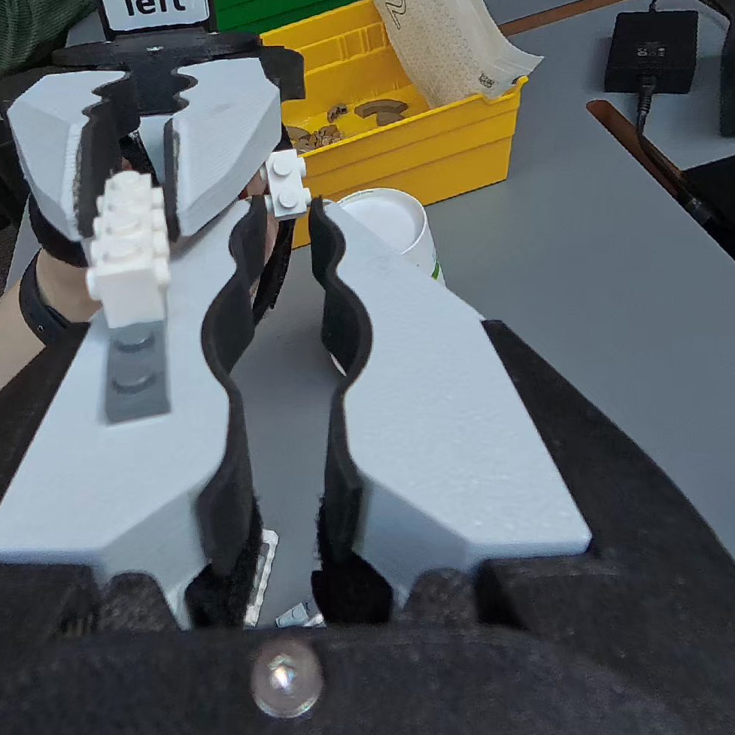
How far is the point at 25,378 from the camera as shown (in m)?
0.082

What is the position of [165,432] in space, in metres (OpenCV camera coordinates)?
(-0.026, 0.008, 0.077)

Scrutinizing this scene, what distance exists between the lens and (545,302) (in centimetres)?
44.8

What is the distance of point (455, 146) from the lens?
0.463 m

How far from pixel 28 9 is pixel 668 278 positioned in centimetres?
103.5

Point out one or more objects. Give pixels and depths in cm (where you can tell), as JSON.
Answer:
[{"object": "yellow bin", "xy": [403, 135], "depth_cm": 43.6}, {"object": "white cup", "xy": [388, 225]}, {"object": "dark grey plate", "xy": [135, 381], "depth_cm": 8.2}, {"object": "black adapter", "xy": [650, 49], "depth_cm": 54.3}, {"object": "small white brick", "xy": [288, 188], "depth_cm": 13.8}, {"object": "grey table", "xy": [591, 353], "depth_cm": 42.1}]

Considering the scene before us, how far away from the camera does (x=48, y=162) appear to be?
0.106m

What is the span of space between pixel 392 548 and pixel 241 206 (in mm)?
74

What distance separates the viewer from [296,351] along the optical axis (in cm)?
45.7

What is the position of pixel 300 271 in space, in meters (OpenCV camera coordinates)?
(-0.059, -0.084, 0.499)

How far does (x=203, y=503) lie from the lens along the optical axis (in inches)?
2.82

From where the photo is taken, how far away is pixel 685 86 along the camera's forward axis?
0.535 m

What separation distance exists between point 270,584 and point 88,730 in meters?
0.337

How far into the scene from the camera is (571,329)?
0.432 metres

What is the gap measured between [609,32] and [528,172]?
0.235 meters
